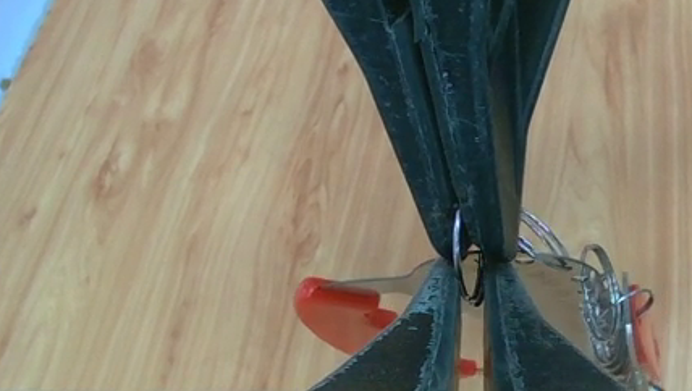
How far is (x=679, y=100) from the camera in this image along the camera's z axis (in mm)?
425

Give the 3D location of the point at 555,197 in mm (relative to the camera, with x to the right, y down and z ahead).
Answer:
(134, 2, 432)

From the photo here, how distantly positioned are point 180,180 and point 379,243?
180mm

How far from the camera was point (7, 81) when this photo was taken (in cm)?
73.3

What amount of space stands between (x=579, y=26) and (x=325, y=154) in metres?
0.21

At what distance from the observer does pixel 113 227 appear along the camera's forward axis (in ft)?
1.87

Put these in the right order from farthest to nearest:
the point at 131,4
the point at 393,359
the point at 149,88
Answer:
the point at 131,4, the point at 149,88, the point at 393,359

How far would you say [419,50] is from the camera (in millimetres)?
116

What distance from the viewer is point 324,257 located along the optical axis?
1.584 feet

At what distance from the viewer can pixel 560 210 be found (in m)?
0.43

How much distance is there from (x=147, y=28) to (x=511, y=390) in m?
0.64

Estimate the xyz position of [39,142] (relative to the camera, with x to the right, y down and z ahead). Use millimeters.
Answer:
(-254, -45, 650)

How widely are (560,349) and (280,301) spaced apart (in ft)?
1.31

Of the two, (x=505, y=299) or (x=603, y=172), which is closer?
(x=505, y=299)

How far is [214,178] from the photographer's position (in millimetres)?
553

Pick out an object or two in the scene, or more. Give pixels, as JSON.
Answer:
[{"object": "red key", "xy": [338, 301]}]

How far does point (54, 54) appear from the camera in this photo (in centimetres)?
69.9
